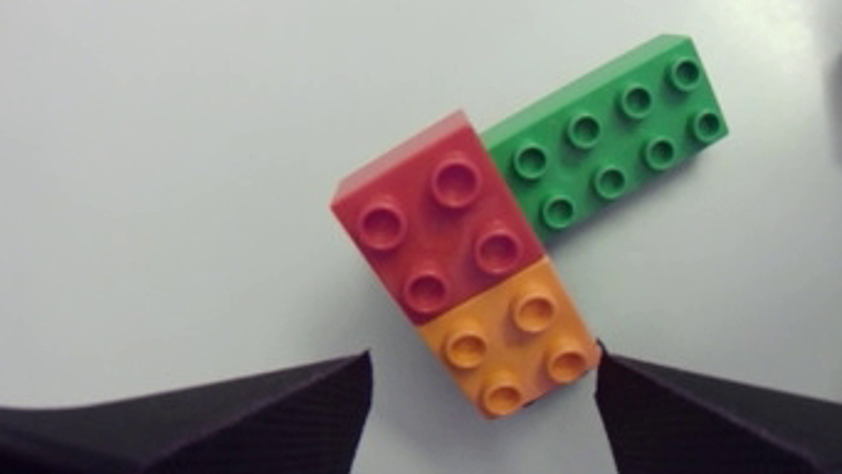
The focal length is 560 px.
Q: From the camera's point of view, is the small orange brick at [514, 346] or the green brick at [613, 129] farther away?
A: green brick
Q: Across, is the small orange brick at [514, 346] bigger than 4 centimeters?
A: Nope
